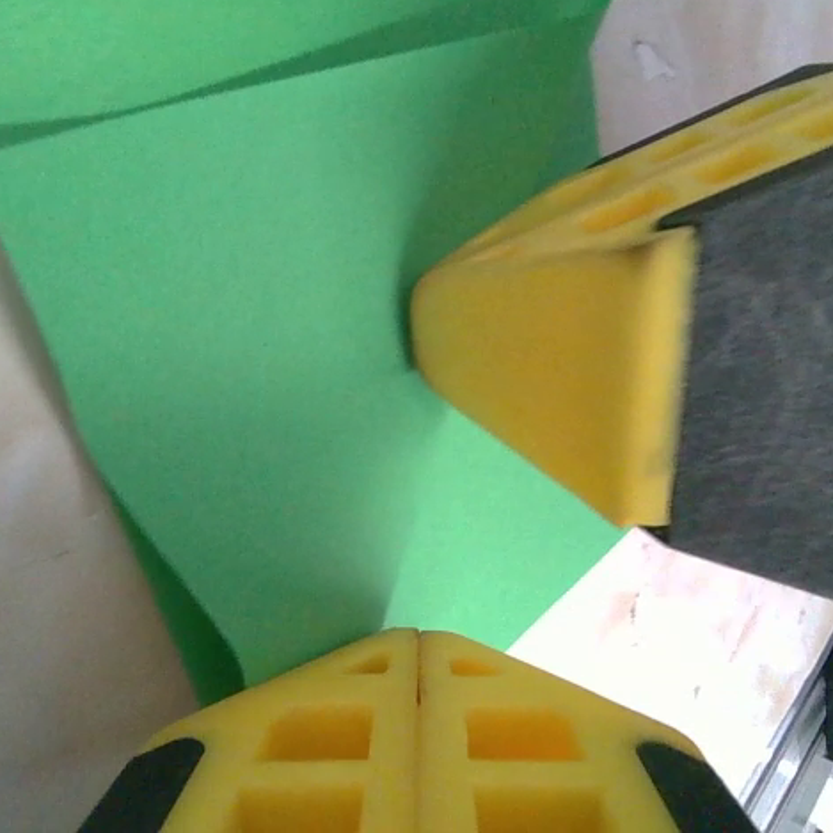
The horizontal offset in the image from the tool tip to the sheet @ x=265, y=338 is 2 cm left.
In the wrist camera frame, the gripper points at the sheet @ x=265, y=338 by going up.
